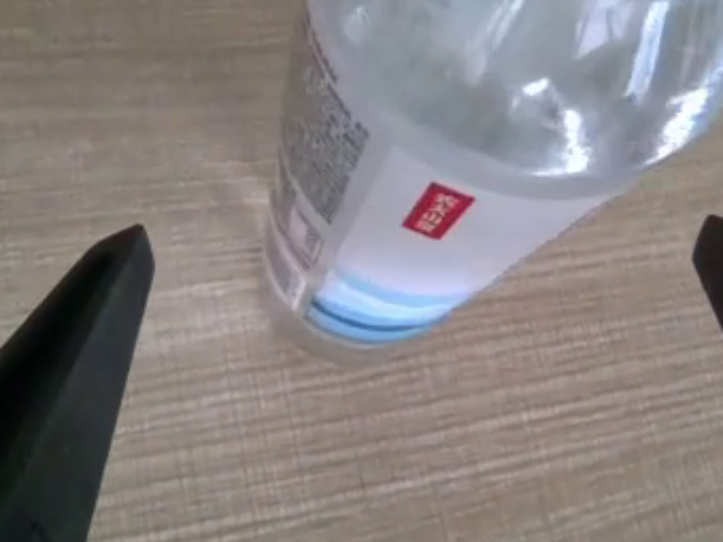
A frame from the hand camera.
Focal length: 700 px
**Question:** what's the real distance the surface at <600, 502> to the surface at <454, 330>
A: 163 mm
B: 76 mm
**Answer:** B

**Question:** The surface at <585, 334> — depth?
A: 117 mm
B: 533 mm
C: 55 mm
D: 249 mm
**Answer:** D

**Question:** How far does the camera sit from the surface at <320, 379>?
A: 225 mm
B: 59 mm
C: 115 mm
**Answer:** A

**Question:** Estimate the camera's range to the surface at <613, 419>.
A: 242 mm
B: 129 mm
C: 852 mm
D: 454 mm
**Answer:** A

**Question:** Does the gap between the lens and the surface at <454, 330> exceed 100 mm?
A: No
B: Yes
**Answer:** B

